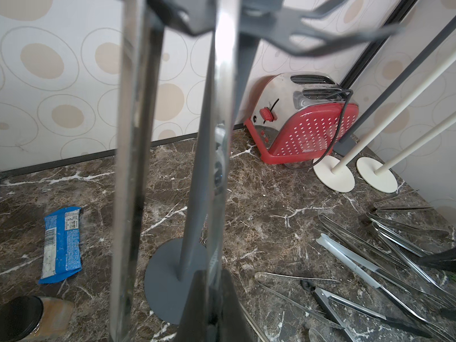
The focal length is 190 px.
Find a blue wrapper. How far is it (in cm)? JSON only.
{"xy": [60, 253], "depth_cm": 34.6}
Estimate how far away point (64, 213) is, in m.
0.387
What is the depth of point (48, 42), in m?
0.322
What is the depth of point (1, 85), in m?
0.334
